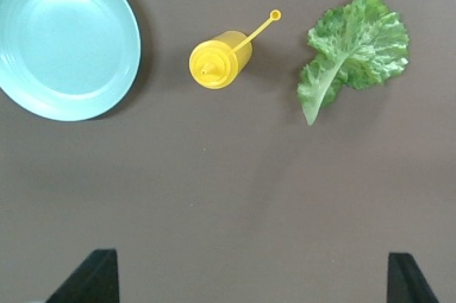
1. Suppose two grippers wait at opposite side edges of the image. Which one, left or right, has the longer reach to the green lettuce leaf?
left
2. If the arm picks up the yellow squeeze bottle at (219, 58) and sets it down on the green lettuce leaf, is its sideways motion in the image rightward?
yes
